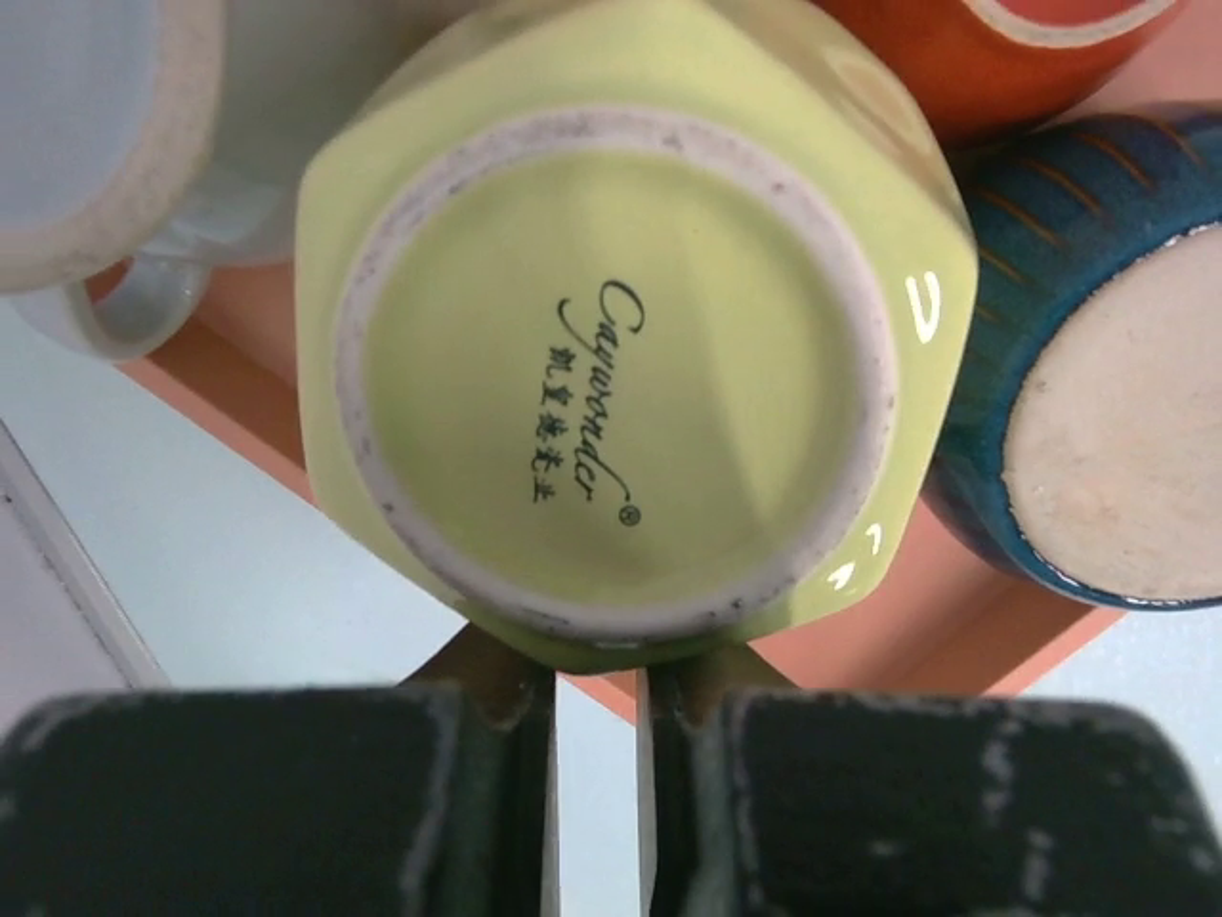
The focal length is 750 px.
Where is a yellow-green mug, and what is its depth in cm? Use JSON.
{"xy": [611, 323], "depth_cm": 7.4}
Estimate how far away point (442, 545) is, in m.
0.080
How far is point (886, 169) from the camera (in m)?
0.070
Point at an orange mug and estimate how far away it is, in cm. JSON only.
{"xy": [993, 46], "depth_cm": 10.2}
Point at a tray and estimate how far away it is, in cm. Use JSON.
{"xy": [993, 631], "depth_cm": 18.9}
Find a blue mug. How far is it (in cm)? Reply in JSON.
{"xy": [1089, 383], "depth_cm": 11.0}
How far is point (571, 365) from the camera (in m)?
0.075
